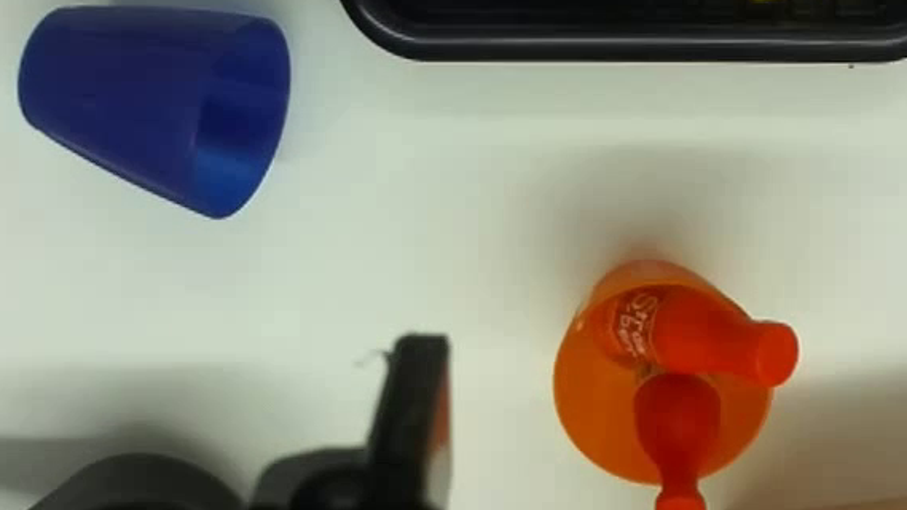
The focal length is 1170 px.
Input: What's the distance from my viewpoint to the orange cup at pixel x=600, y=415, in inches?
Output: 17 in
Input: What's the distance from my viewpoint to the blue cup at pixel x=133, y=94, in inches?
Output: 16 in
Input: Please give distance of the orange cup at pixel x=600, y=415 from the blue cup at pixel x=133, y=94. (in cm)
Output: 20 cm
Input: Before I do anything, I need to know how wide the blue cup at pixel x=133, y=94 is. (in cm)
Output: 7 cm
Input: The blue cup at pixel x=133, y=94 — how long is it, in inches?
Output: 4 in
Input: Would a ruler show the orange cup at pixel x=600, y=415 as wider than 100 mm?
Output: no
